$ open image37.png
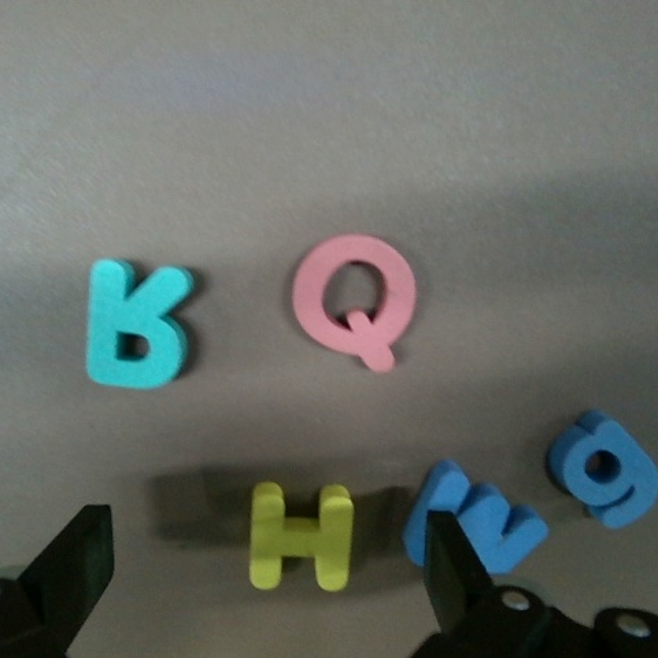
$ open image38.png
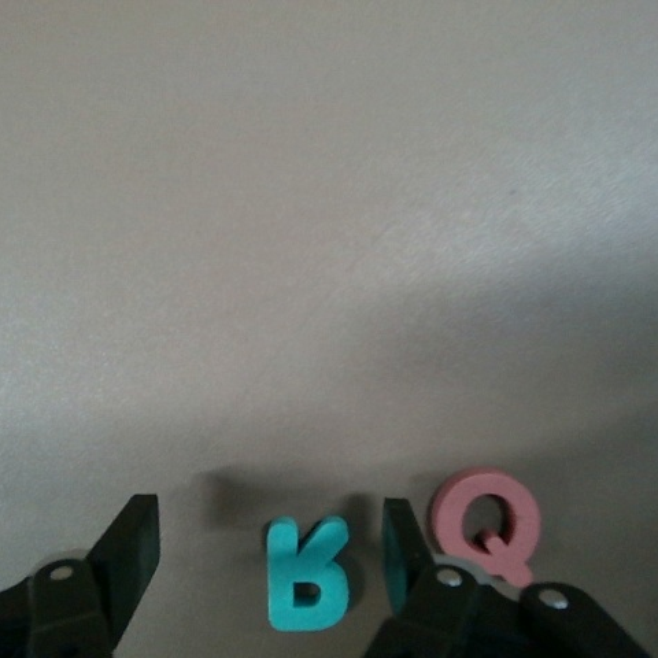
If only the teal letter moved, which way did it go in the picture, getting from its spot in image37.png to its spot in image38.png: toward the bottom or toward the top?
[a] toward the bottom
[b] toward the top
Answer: a
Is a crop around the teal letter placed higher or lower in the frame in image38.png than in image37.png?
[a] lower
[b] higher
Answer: a
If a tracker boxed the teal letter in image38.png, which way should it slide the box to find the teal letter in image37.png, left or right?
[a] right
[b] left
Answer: b
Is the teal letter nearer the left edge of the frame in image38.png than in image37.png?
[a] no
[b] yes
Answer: a
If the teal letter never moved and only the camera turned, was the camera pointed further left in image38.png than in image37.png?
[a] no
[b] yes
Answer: b
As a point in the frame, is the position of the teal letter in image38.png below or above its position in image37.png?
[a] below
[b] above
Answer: a
